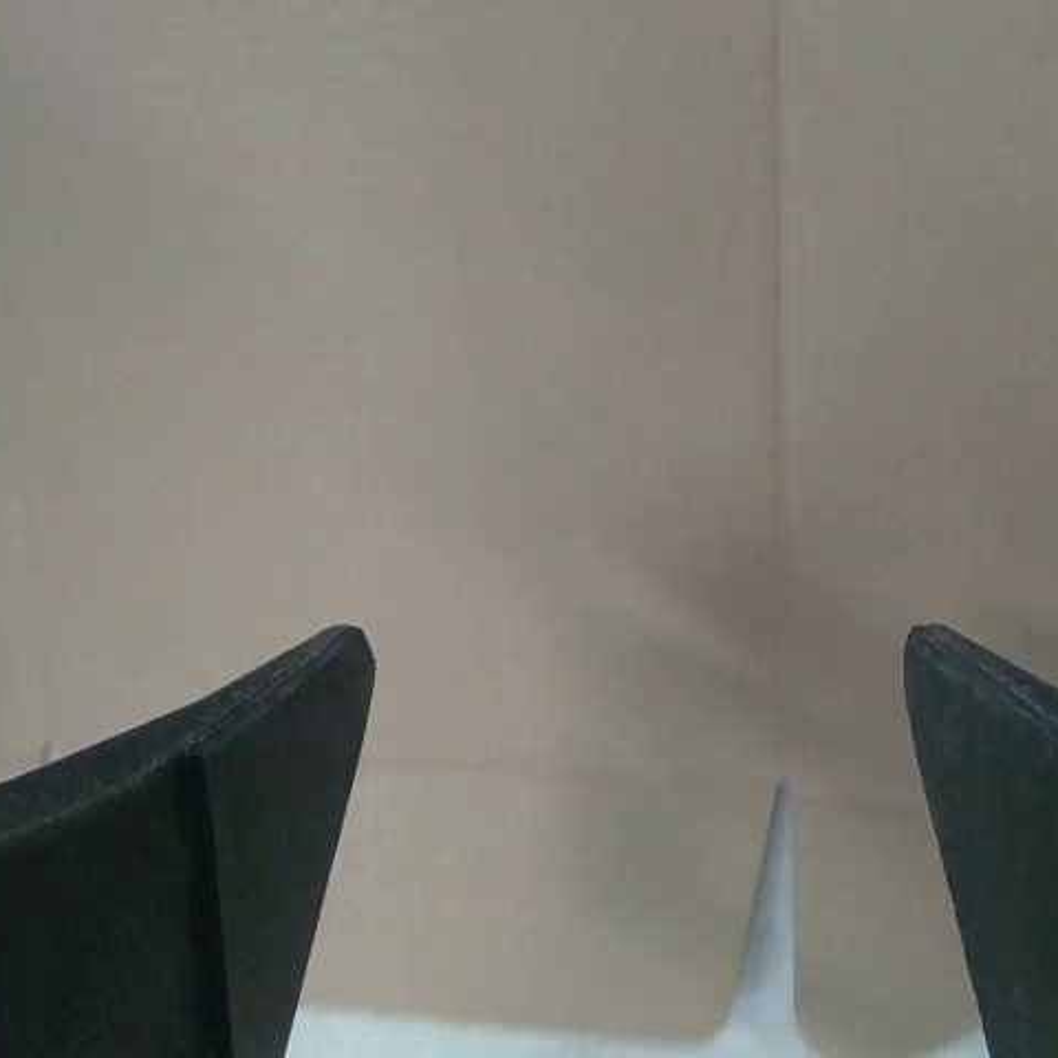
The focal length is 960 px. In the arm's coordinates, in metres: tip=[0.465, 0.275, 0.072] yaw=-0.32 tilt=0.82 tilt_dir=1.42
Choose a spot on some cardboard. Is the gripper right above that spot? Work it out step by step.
Cardboard: at (532, 331)
Where the gripper would land: (684, 592)
Offset right in the image ≈ -0.032 m
Offset up in the image ≈ 0.055 m
Image right, in the arm's axes = (cos(yaw), sin(yaw)) = (cos(-0.32), sin(-0.32)) = (0.949, -0.315)
Image up, in the arm's axes = (-sin(yaw), cos(yaw)) = (0.315, 0.949)
Move = offset right × image right + offset up × image up = -0.032 × (0.949, -0.315) + 0.055 × (0.315, 0.949) = (-0.013, 0.062) m
New position = tip + move = (0.465, 0.275) + (-0.013, 0.062) = (0.452, 0.337) m
Length of the move = √((-0.013)² + 0.062²) = 0.063 m
Lined up (within 0.02 m)? 0.063 ≥ 0.02, so no
